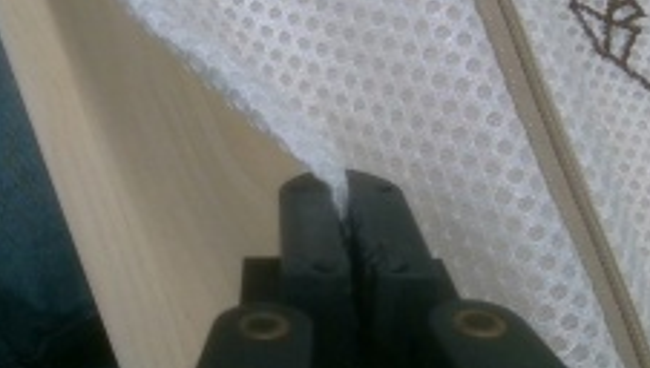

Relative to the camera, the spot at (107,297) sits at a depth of 0.158 m.
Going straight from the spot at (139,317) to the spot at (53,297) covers 0.122 m.
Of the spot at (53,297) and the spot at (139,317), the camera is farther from the spot at (53,297).
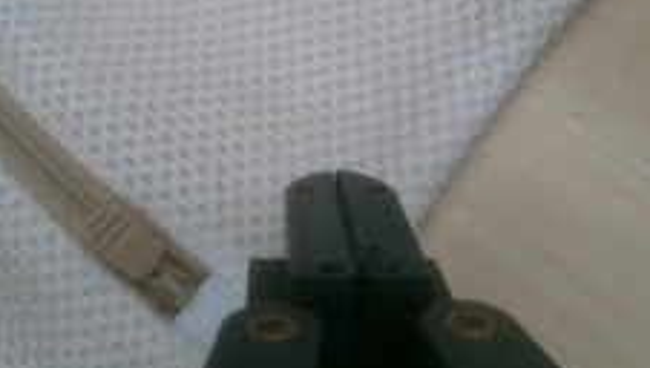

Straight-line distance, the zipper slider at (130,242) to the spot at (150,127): 0.028 m.
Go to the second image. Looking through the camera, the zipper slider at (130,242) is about 0.138 m away.
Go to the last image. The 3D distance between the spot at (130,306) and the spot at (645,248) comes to 0.111 m.
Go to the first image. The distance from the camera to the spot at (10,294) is 0.250 m.
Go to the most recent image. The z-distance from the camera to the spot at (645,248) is 0.135 m.
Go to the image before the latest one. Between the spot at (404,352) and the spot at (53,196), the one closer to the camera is the spot at (404,352).
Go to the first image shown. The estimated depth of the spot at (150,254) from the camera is 0.161 m.
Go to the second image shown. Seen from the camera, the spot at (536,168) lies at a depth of 0.140 m.
